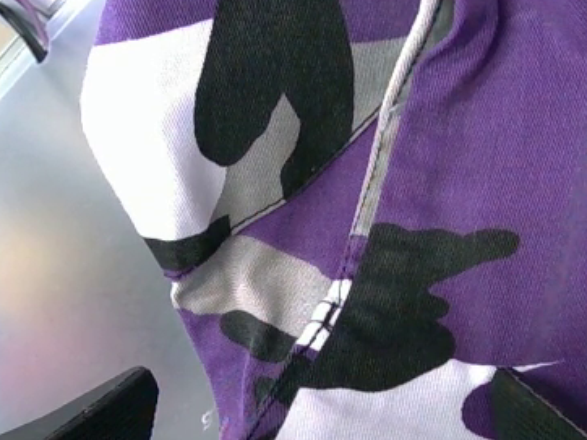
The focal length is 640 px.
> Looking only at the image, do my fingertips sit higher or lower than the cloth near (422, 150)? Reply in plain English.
The fingertips are lower in the image.
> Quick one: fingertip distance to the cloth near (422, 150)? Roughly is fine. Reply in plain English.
Looks like 64 millimeters.
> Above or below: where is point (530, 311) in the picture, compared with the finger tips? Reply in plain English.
In the picture, point (530, 311) is above the finger tips.
